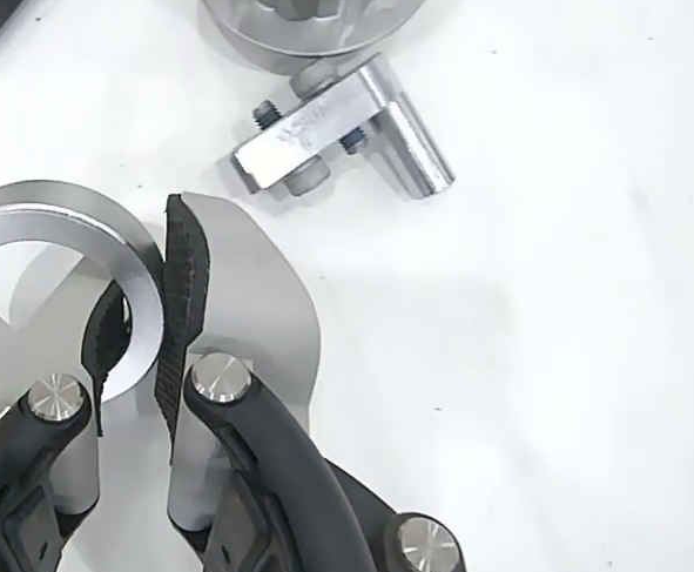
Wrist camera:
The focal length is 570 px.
Is pixel (526, 352) at less than 7 centimetres from the camera?
[A] No
[B] Yes
Answer: A
So which is further, pixel (436, 61) or the bracket located at (337, 134)?
[A] pixel (436, 61)
[B] the bracket located at (337, 134)
Answer: A
Estimate the camera's range to pixel (72, 62).
[A] 37.3 centimetres
[B] 13.3 centimetres
[C] 22.3 centimetres
Answer: B
What is the direct line distance between pixel (39, 157) and the bracket located at (337, 134)?
[A] 7.7 centimetres
[B] 2.7 centimetres
[C] 12.9 centimetres
[D] 4.6 centimetres
Answer: A
